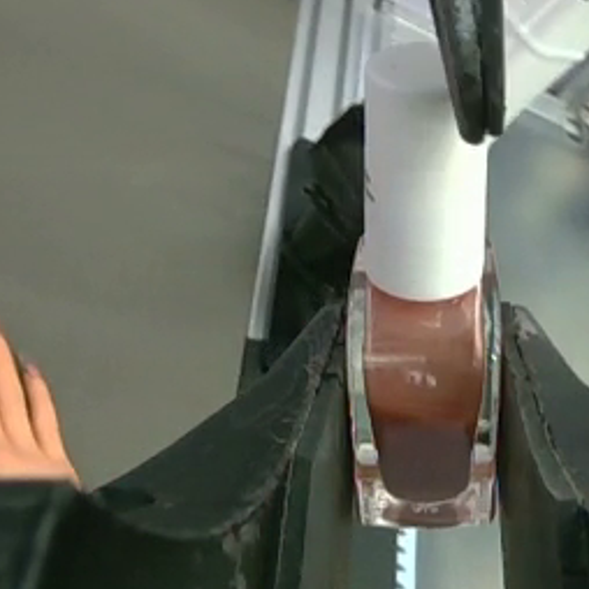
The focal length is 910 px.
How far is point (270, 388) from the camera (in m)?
0.107
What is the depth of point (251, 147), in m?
0.676
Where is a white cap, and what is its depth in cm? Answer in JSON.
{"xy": [425, 175], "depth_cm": 11.0}
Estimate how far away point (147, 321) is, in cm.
55.4
